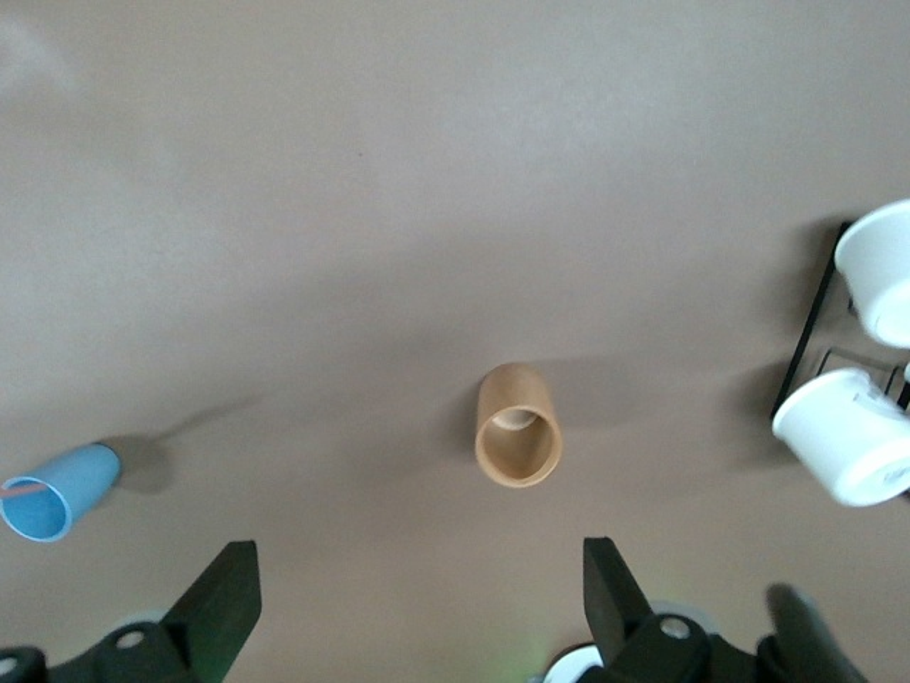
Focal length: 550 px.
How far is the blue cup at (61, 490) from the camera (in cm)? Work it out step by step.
True size ≈ 7.3 cm
Endpoints: (48, 462), (76, 521)
Size in the image = √((76 - 48)² + (521 - 462)²) = 65 px
Distance from the camera = focal length · true size / size in the image = 550 · 7.3 / 65 = 61.8 cm
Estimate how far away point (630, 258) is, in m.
0.58
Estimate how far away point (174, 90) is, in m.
0.55
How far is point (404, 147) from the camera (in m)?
0.56
